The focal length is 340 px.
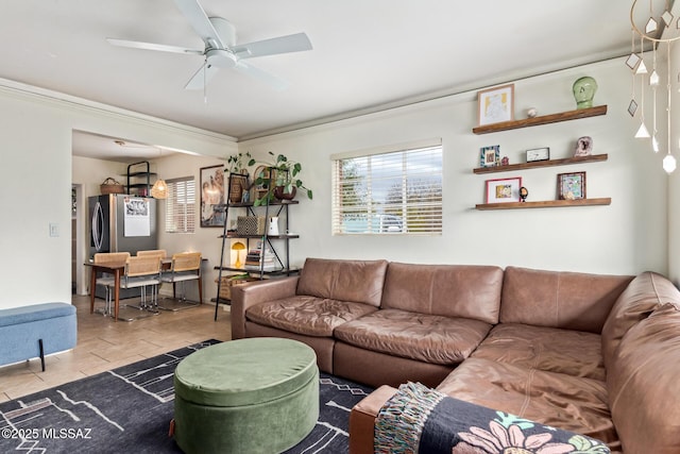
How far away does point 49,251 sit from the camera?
329 cm

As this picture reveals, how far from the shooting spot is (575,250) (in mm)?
2660

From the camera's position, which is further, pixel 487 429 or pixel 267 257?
pixel 267 257

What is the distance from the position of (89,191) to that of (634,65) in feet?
24.5

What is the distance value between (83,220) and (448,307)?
6.51 meters

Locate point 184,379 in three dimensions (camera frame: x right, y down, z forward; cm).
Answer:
(-79, 77, 175)

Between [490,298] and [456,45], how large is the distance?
6.20 ft

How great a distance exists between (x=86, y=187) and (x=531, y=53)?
22.9 ft

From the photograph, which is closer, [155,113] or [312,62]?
[312,62]

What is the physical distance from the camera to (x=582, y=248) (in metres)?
2.63

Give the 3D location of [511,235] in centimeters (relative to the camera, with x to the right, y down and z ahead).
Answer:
(145, 7, 292)

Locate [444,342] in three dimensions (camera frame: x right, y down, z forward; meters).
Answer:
(0.65, 0.72, 2.15)

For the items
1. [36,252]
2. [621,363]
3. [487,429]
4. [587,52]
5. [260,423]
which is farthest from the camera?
[36,252]

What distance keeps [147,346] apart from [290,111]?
285cm

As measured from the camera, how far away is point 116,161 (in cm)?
646

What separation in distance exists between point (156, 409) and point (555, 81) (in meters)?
3.74

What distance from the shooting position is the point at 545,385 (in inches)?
61.0

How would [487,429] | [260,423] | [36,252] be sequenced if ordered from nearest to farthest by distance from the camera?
[487,429], [260,423], [36,252]

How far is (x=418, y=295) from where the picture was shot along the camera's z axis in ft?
9.80

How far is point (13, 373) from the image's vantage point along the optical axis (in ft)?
9.18

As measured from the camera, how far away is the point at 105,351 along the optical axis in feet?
10.7

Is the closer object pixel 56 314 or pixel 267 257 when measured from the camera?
pixel 56 314

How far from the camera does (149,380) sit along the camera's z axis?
2.63m
